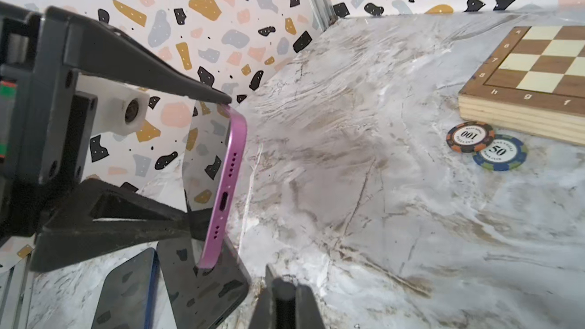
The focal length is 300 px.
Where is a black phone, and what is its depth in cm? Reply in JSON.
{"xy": [204, 292], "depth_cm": 28.7}
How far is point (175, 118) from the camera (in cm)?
60.3
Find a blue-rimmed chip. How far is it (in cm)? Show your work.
Position in the image: (505, 154)
Opposite edges: (486, 168), (519, 140)
Apparent size = √((519 - 486)² + (168 - 140)²) = 43 px
Actual size ≈ 3.9 cm
Distance = focal length × actual size / apparent size = 300 × 3.9 / 43 = 27.2 cm
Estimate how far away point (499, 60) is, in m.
0.303
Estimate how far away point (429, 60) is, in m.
0.411
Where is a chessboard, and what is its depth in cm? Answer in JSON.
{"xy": [567, 82], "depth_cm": 24.9}
